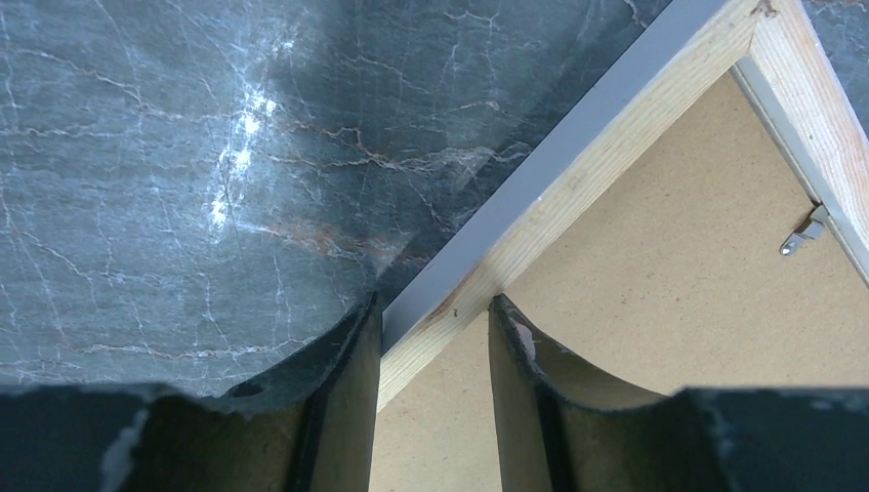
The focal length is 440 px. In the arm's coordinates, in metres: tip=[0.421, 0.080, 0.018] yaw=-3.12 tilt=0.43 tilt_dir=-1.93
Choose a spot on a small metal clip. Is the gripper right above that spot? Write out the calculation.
Small metal clip: at (810, 230)
Spot straight below the gripper: (435, 303)
Error right in the picture ≈ 0.136 m
Error up in the picture ≈ 0.017 m
Picture right, in the arm's axes = (cos(yaw), sin(yaw)) = (cos(-3.12), sin(-3.12)) = (-1.000, -0.022)
Picture up, in the arm's axes = (-sin(yaw), cos(yaw)) = (0.022, -1.000)
Move = error right × picture right + error up × picture up = 0.136 × (-1.000, -0.022) + 0.017 × (0.022, -1.000) = (-0.136, -0.020) m
Goal = tip + move = (0.421, 0.080) + (-0.136, -0.020) = (0.285, 0.060) m
Length of the move = √((-0.136)² + (-0.020)²) = 0.137 m
Lined up (within 0.02 m)? 0.137 ≥ 0.02, so no
